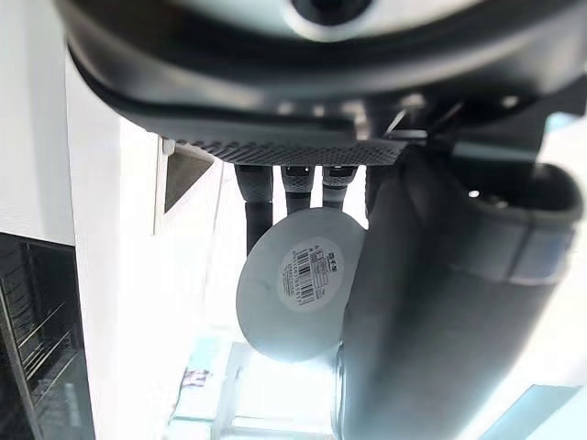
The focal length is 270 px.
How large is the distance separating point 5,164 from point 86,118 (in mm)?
91

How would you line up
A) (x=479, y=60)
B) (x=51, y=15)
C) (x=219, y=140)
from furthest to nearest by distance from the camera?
(x=51, y=15)
(x=219, y=140)
(x=479, y=60)

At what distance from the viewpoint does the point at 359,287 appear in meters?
0.069

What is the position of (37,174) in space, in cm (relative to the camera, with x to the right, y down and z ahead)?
(-23.1, -5.1, 23.2)

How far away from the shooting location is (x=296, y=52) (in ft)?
0.138

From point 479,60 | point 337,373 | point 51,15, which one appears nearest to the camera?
point 479,60

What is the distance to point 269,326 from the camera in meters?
0.109

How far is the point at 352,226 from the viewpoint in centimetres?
11.5

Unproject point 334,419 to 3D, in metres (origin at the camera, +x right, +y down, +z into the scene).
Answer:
(0.008, 0.055, 0.081)

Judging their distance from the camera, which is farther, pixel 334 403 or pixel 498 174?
pixel 334 403

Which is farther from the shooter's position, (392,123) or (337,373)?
(337,373)

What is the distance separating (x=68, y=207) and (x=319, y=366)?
0.273 metres

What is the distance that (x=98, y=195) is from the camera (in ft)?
0.827

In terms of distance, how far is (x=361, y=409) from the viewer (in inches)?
2.60

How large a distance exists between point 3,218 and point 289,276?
0.309 meters

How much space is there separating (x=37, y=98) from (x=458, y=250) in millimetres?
306

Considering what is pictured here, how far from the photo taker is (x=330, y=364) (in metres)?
0.094

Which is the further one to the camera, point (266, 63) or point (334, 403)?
point (334, 403)

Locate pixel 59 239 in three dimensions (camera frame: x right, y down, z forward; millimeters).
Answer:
(-234, 5, 257)

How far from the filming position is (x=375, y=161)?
0.073m

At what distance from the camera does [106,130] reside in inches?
9.62
